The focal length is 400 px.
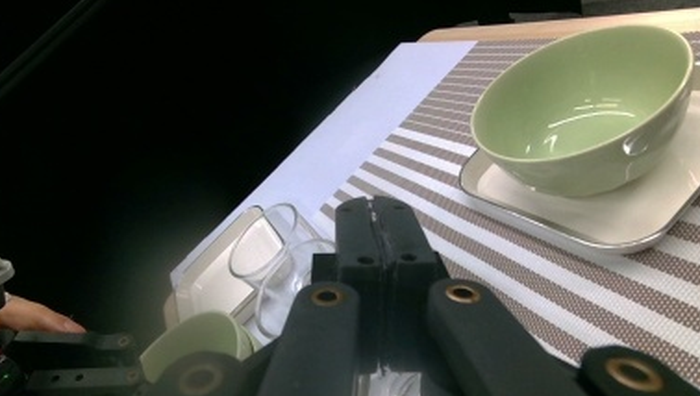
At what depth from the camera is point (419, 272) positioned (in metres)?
0.079

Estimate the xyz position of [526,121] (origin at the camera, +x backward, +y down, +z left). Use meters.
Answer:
(-0.310, -0.058, -0.133)

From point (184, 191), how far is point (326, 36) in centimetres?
69.7

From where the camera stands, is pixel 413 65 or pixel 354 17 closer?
pixel 413 65

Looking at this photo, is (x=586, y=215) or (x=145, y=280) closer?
(x=586, y=215)

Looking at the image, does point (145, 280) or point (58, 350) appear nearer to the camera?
point (58, 350)

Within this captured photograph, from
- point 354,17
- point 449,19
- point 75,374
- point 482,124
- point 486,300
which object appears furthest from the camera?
point 449,19

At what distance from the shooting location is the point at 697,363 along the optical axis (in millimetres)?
188

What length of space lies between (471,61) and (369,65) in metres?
1.061

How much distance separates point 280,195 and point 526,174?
355mm

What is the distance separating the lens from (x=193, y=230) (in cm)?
129.5

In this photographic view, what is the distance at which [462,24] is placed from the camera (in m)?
1.717

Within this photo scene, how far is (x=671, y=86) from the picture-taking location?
24.1cm

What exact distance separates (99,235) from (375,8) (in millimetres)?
1178

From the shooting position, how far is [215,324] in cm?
30.5

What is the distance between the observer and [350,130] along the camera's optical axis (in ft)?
1.795

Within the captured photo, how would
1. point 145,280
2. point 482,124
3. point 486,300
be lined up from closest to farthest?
point 486,300
point 482,124
point 145,280

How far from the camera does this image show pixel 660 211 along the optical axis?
0.785ft

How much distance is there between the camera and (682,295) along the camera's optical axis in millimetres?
209

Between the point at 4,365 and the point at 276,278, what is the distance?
0.159 m

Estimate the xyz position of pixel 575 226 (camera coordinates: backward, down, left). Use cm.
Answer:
(-26.3, 1.9, -14.4)

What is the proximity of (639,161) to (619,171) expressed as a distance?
0.011m

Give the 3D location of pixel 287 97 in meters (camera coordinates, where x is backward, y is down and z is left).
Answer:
(-1.347, -0.338, 0.208)
